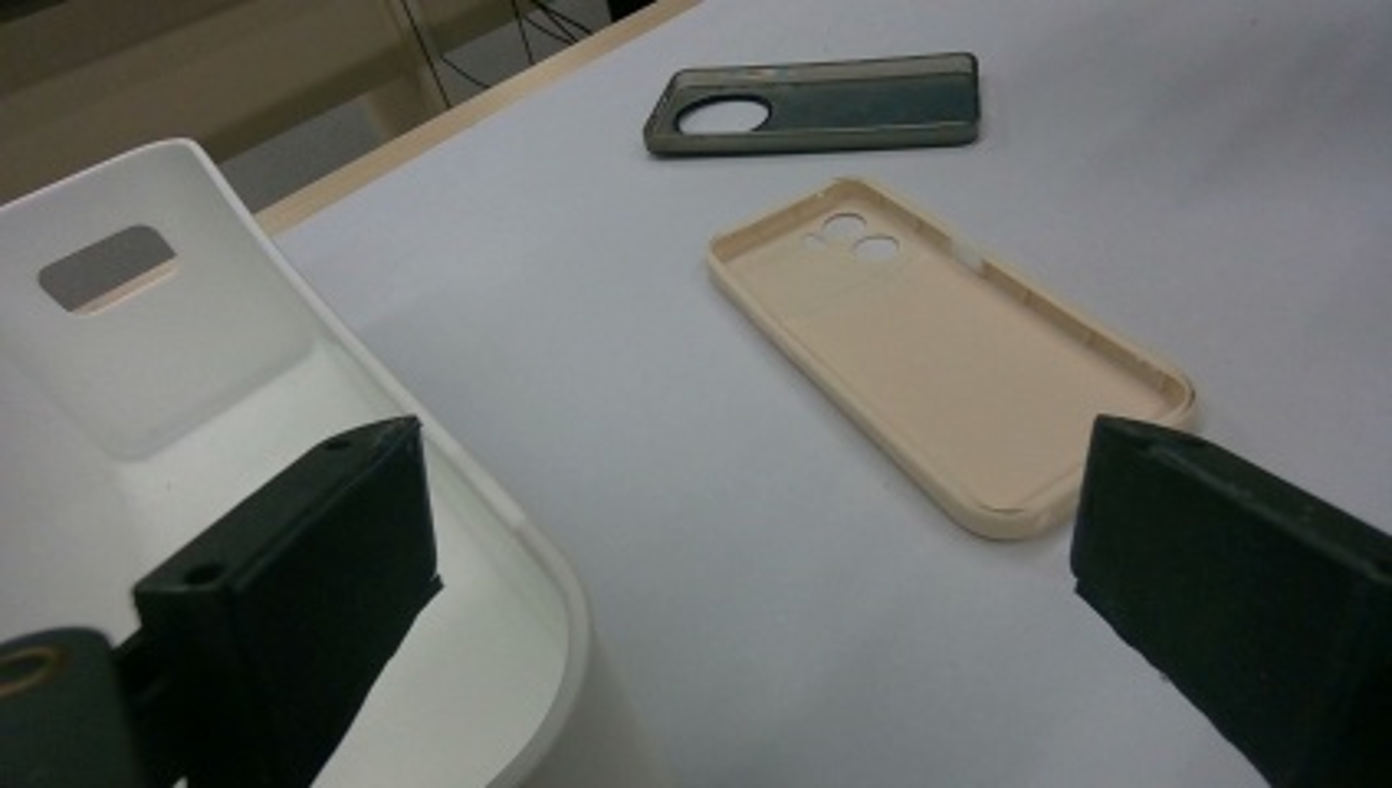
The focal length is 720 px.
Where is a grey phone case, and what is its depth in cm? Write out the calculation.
Pixel: (815, 103)
Endpoints: (650, 116), (981, 98)
Apparent size = √((981 - 650)² + (116 - 98)²) = 331 px
Real size ≈ 17.3 cm
Distance = focal length × real size / apparent size = 720 × 17.3 / 331 = 37.6 cm
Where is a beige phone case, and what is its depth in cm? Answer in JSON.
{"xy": [943, 349], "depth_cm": 24.6}
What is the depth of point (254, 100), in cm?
141.4
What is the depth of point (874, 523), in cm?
20.4
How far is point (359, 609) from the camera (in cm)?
7.6
